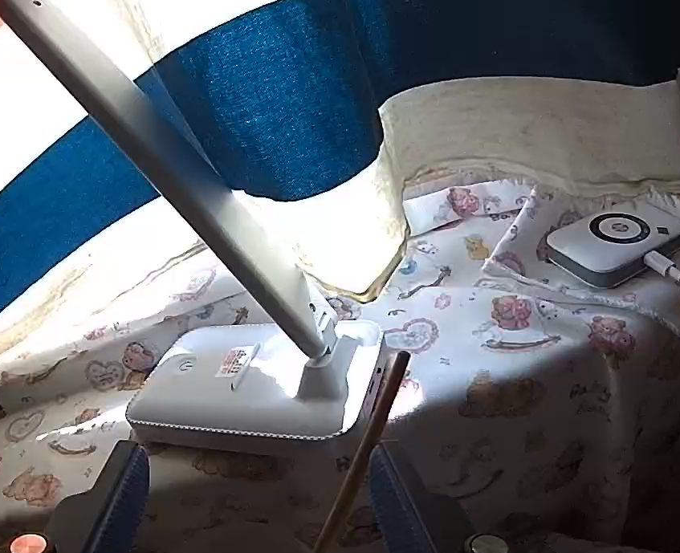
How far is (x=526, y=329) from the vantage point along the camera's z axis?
24.9 cm

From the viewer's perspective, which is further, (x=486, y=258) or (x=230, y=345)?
(x=486, y=258)

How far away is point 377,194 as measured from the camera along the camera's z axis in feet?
0.589

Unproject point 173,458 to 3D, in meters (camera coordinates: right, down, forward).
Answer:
(-0.082, 0.091, 0.225)

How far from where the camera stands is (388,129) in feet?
0.815

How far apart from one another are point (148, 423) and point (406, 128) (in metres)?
0.202

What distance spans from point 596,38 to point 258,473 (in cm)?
23.9

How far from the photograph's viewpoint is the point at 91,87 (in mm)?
169

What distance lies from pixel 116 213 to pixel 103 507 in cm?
22.9

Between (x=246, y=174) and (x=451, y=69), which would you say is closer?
(x=246, y=174)

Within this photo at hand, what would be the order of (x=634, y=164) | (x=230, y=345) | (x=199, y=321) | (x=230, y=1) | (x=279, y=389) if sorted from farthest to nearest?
(x=199, y=321) → (x=230, y=345) → (x=279, y=389) → (x=634, y=164) → (x=230, y=1)

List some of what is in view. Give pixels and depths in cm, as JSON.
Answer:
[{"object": "white desk lamp", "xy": [261, 392], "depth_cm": 22.3}]

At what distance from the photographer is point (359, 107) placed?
0.543ft

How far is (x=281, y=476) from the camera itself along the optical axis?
0.721 ft

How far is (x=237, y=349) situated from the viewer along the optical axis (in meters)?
0.262

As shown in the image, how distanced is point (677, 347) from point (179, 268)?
0.304 metres

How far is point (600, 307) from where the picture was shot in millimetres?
247

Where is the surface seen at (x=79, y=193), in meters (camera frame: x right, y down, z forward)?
(-0.152, -0.053, 0.262)
